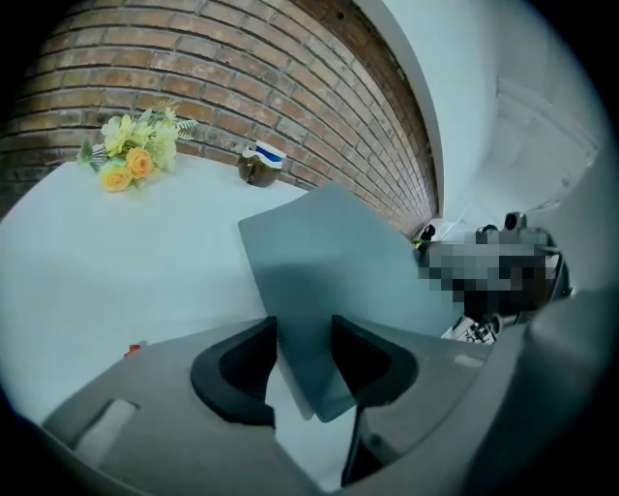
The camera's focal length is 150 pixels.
Question: how far the surface at (286, 180) from the surface at (411, 194)
A rough figure will do.
Answer: 123 cm

Question: I'd like to know the distance between the surface at (392, 151) and the surface at (434, 230). A rough figure will do.
Answer: 207 cm

Question: what is distance between the surface at (209, 182) and the surface at (185, 304)
A rough figure will do.
Answer: 22 cm

Question: Report the depth value at the surface at (301, 183). A rough figure will do.
Answer: 61 cm

